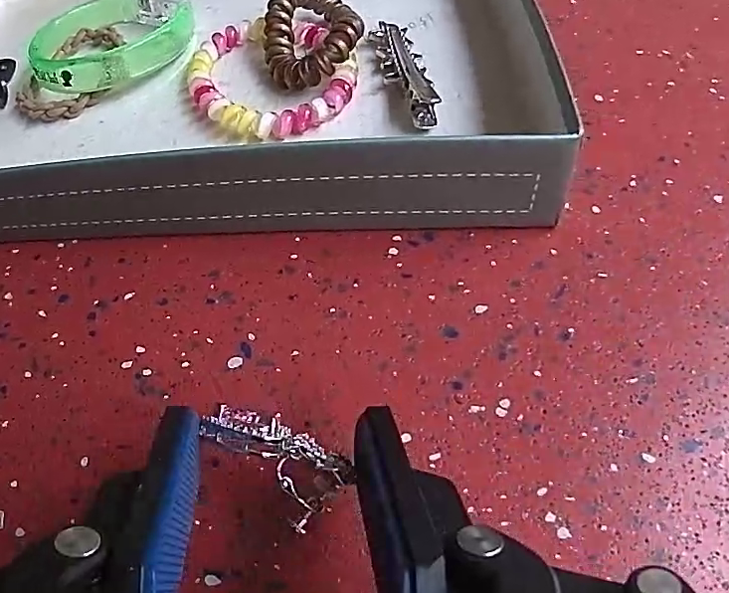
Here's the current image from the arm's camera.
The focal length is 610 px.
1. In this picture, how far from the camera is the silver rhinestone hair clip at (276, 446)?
128 mm
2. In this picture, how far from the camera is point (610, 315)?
163 mm
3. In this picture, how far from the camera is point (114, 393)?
156 mm
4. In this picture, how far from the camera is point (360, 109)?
208 mm
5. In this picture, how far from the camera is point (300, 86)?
210 mm
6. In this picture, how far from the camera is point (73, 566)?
70 mm
